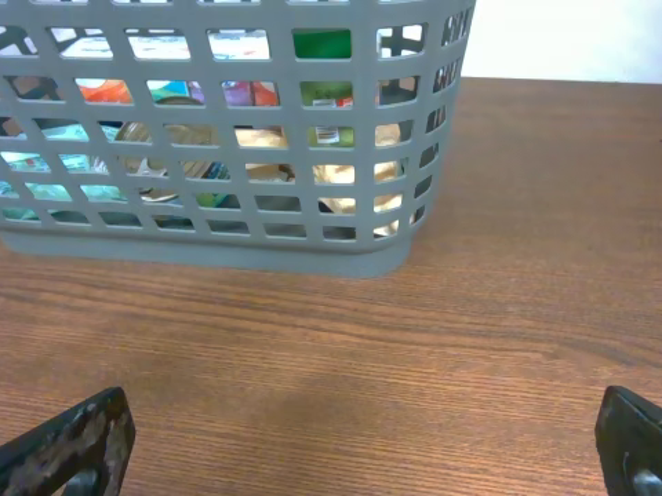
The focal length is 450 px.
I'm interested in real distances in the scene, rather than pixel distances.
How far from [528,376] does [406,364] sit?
0.07 meters

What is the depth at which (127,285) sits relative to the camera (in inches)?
12.96

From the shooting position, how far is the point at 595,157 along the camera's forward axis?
405 mm

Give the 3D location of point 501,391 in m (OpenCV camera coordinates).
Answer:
(0.096, 0.081, 0.243)

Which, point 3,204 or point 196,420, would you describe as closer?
point 196,420

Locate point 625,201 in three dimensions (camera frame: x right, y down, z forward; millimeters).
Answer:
(248, -39, 356)

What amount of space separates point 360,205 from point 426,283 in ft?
0.28

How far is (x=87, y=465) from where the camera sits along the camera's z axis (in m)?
0.08

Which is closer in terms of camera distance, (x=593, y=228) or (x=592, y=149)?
(x=593, y=228)

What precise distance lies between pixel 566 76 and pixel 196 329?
0.53 metres

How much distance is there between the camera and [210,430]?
0.24 metres

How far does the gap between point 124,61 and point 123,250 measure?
0.17 m

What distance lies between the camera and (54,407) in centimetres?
26.3

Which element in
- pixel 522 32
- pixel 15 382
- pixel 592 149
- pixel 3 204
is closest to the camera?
pixel 15 382

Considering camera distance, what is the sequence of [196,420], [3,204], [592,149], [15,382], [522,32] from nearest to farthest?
[196,420], [15,382], [3,204], [592,149], [522,32]

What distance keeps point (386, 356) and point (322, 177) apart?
0.370 feet

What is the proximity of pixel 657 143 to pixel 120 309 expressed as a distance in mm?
498

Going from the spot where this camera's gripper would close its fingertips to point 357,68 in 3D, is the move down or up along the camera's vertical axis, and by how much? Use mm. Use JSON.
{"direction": "up", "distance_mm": 112}

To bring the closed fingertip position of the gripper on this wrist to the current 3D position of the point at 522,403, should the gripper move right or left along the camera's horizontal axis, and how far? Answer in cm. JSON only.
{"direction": "right", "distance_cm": 9.7}

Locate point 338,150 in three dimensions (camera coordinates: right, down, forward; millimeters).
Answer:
(4, -50, 229)

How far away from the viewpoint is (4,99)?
0.786 ft

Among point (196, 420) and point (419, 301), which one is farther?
point (419, 301)

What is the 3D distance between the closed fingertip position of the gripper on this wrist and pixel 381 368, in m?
0.17

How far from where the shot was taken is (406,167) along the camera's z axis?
244 millimetres

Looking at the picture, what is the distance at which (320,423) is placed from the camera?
24.0 centimetres

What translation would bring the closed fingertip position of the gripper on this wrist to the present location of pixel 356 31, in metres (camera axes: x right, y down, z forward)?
(0.003, -0.122, 0.084)

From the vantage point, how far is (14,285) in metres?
0.34
